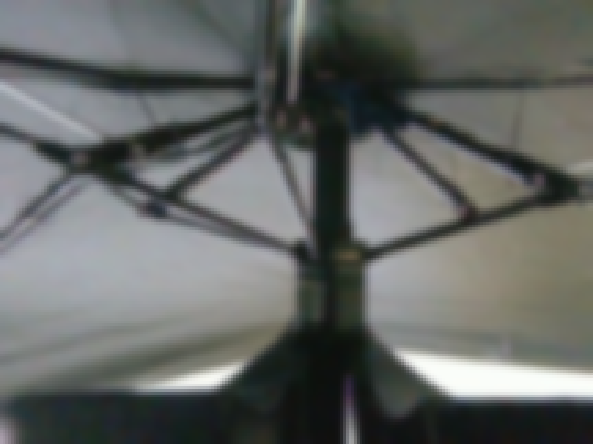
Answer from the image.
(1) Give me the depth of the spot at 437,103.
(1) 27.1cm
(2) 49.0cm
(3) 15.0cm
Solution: (3)
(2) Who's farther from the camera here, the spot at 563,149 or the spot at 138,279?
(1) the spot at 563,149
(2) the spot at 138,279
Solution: (2)
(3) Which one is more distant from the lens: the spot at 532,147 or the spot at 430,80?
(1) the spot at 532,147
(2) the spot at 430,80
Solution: (1)
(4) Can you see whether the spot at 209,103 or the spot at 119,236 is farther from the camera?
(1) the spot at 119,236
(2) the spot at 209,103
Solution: (1)
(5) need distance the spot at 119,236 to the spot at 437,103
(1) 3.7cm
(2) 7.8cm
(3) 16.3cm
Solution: (3)
